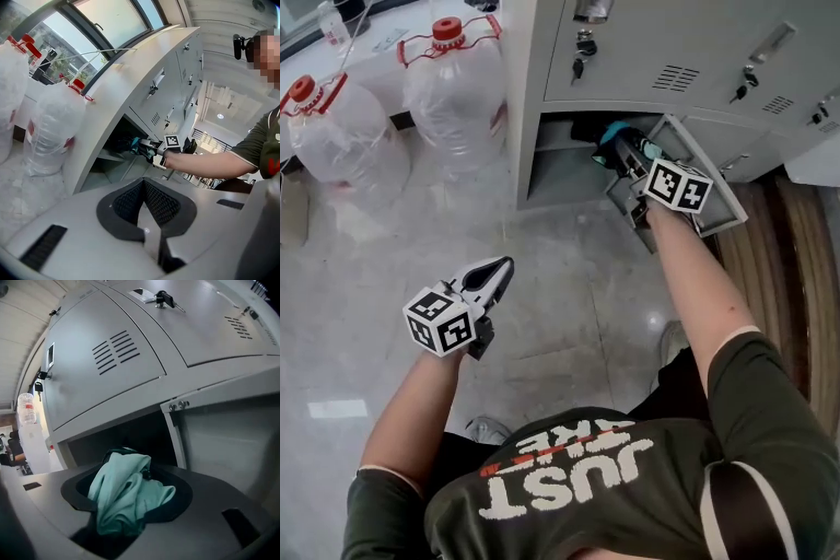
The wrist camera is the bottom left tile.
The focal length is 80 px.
1. How far away does the surface at (120,411) sit from the point where this was shot?
A. 10.6 centimetres
B. 22.4 centimetres
C. 2.4 centimetres
D. 5.0 centimetres
A
2. How far away does the surface at (175,375) sit from the point where this was shot?
A. 4.5 centimetres
B. 9.2 centimetres
B
3. How far away does the surface at (171,419) sit from the point where this was shot?
A. 9.3 centimetres
B. 18.6 centimetres
C. 2.4 centimetres
D. 4.7 centimetres
A
4. How far away does the surface at (124,407) sit from the point where this was shot?
A. 19.6 centimetres
B. 10.5 centimetres
B
